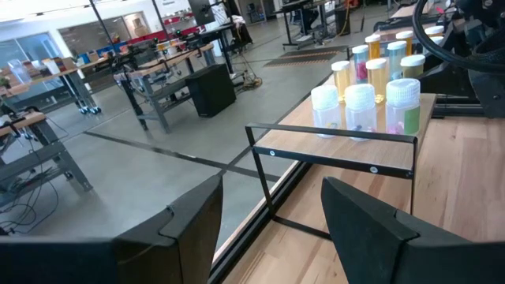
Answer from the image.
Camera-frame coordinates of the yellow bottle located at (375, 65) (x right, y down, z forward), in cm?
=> (16.7, -10.7, 34.9)
